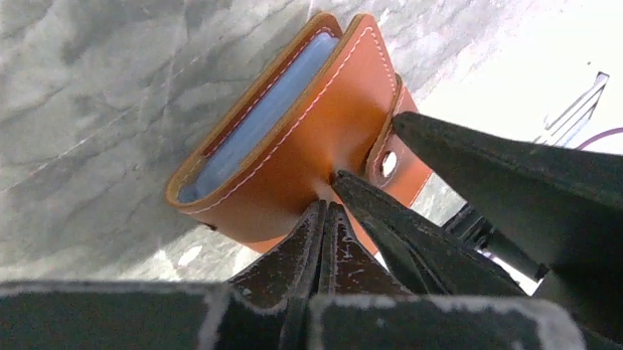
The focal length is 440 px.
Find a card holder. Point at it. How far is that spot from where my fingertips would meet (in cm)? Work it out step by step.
Where the fingertips would meet: at (328, 210), depth ≈ 14.9 cm
Card holder: at (304, 129), depth ≈ 12.3 cm
Ahead = object depth − fingertip depth = 12.3 − 14.9 = -2.6 cm
Right of the fingertips ≈ -0.6 cm
Down from the fingertips ≈ -2.6 cm
Straight-line distance = √(ahead² + right² + down²) = √((-2.6)² + (-0.6)² + (-2.6)²) = 3.7 cm
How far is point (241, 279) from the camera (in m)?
0.082
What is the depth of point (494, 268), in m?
0.104
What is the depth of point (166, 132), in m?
0.114
